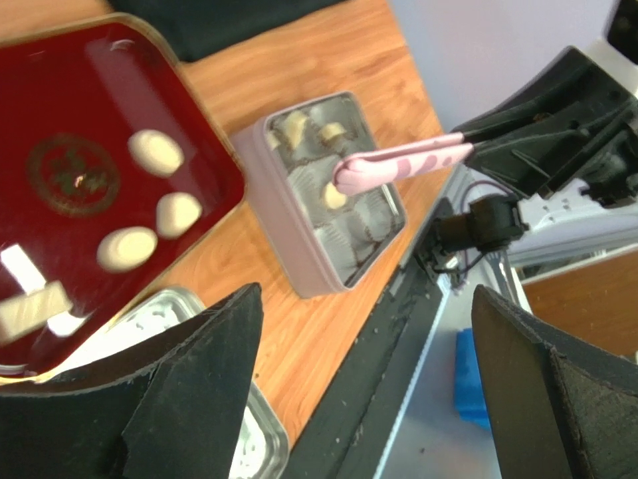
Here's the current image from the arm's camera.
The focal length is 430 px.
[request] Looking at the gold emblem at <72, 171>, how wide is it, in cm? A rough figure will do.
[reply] 5 cm
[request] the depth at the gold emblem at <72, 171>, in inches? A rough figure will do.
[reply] 11 in
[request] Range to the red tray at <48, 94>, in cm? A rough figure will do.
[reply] 28 cm
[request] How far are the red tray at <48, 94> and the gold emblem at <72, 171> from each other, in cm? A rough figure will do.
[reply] 5 cm
